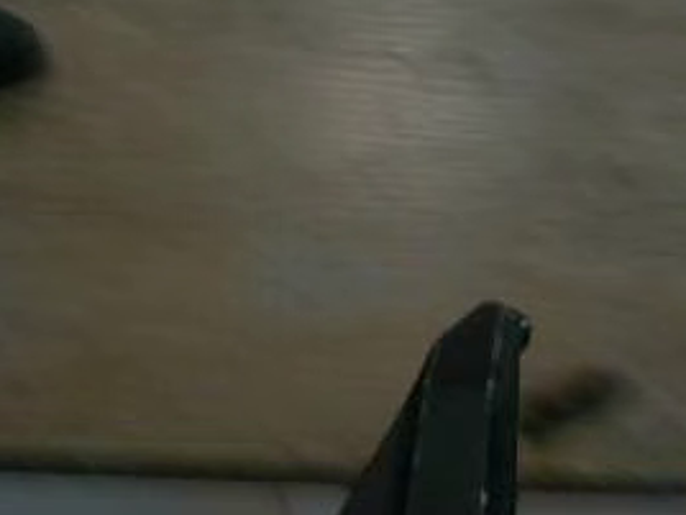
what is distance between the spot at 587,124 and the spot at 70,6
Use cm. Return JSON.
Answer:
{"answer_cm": 14.0}
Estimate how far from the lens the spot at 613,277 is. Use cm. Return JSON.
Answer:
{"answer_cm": 23.4}
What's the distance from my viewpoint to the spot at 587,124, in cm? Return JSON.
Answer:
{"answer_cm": 26.4}
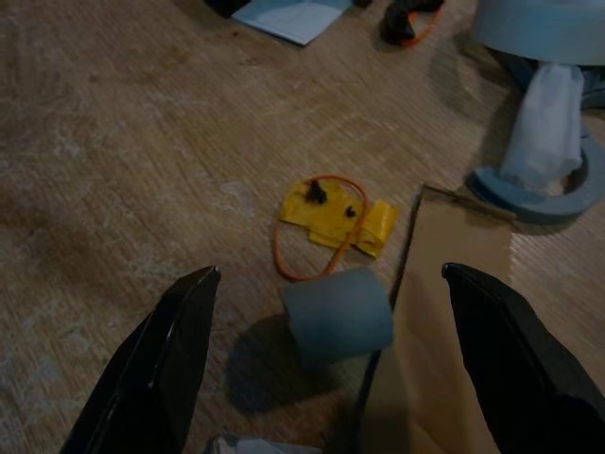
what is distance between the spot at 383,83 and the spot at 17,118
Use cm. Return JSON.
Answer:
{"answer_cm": 18.7}
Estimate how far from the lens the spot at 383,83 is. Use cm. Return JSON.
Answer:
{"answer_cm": 20.9}
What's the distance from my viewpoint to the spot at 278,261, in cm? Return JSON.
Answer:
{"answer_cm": 14.9}
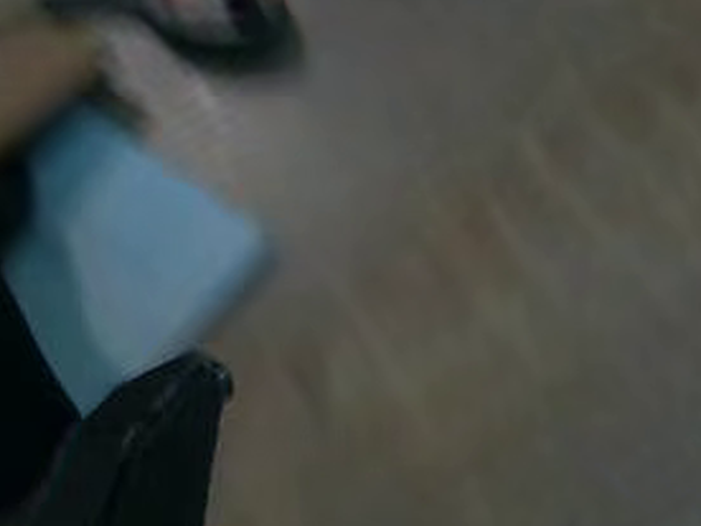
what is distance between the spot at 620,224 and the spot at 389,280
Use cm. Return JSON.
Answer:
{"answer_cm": 4.9}
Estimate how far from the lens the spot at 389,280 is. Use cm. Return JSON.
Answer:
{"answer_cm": 21.7}
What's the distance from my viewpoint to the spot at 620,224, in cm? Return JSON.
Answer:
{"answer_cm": 21.2}
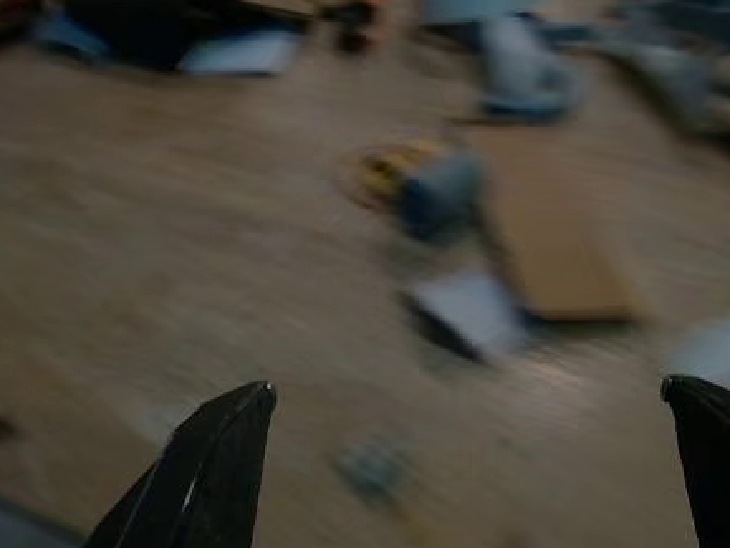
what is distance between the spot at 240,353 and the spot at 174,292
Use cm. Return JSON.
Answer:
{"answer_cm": 4.9}
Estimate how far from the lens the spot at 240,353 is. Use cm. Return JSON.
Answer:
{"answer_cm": 24.6}
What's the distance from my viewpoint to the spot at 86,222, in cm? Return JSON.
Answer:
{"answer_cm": 32.1}
